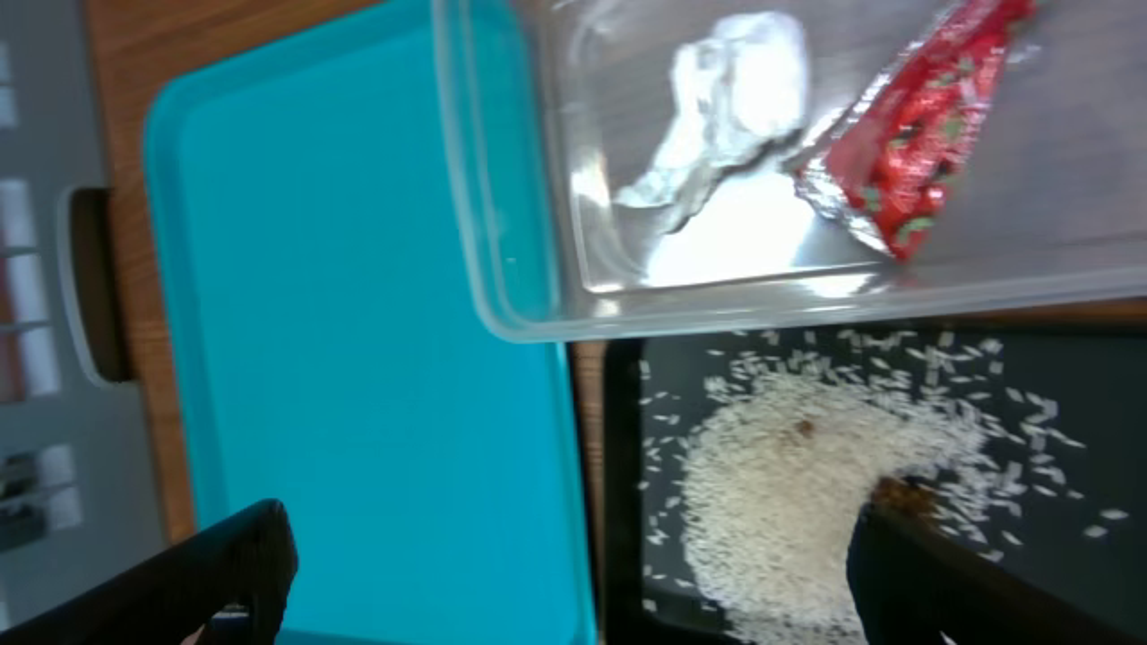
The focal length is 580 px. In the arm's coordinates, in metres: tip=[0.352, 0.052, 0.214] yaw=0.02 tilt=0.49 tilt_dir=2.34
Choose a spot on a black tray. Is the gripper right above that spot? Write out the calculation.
Black tray: pixel (1081, 366)
Where the gripper would land: (717, 359)
Offset right in the image: about 0.150 m
Offset up in the image: about 0.005 m
Image right, in the arm's axes = (cos(yaw), sin(yaw)) = (cos(0.02), sin(0.02)) = (1.000, 0.020)
Image up, in the arm's axes = (-sin(yaw), cos(yaw)) = (-0.020, 1.000)
Move = offset right * image right + offset up * image up = 0.150 * (1.000, 0.020) + 0.005 * (-0.020, 1.000) = (0.150, 0.008) m
Goal = tip + move = (0.352, 0.052) + (0.150, 0.008) = (0.502, 0.060) m
Distance to move = sqrt(0.150^2 + 0.008^2) = 0.150 m
Lined up (within 0.02 m)? 0.150 >= 0.02, so no
